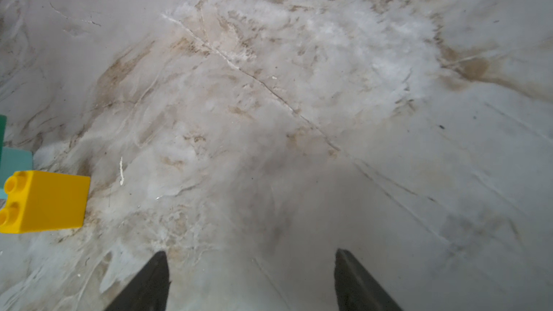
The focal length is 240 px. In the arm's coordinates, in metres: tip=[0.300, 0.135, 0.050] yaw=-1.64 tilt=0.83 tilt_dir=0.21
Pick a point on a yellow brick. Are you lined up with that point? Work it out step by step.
Yellow brick: pixel (45, 201)
Where the gripper would land if lowered straight down: (274, 251)
Offset right in the picture ≈ -0.128 m
Offset up in the picture ≈ 0.023 m
Picture right, in the arm's axes = (cos(yaw), sin(yaw)) = (cos(-1.64), sin(-1.64)) = (-0.069, -0.998)
Picture up, in the arm's axes = (-sin(yaw), cos(yaw)) = (0.998, -0.069)
Move = offset right × picture right + offset up × picture up = -0.128 × (-0.069, -0.998) + 0.023 × (0.998, -0.069) = (0.032, 0.126) m
Goal = tip + move = (0.300, 0.135) + (0.032, 0.126) = (0.332, 0.261) m
Distance to move = √(0.032² + 0.126²) = 0.130 m
Lined up (within 0.02 m)? 0.130 ≥ 0.02, so no
